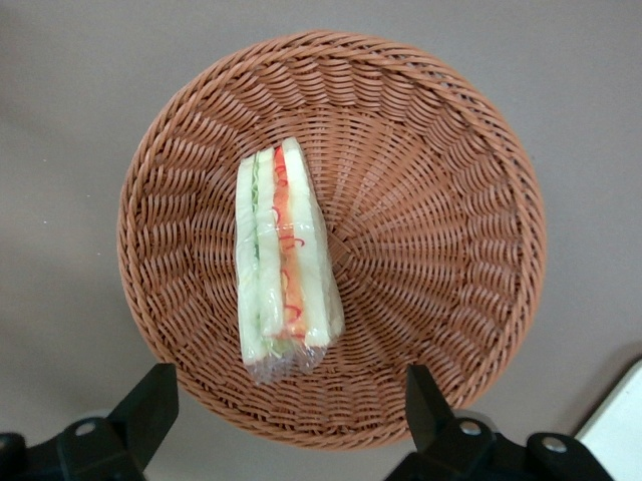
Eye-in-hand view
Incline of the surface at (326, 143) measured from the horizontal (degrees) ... 6
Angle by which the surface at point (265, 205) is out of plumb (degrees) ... 43
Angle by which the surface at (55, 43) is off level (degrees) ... 0
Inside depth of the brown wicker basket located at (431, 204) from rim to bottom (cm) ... 4.5
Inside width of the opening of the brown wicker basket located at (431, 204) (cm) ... 27.3
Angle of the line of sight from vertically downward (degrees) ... 12
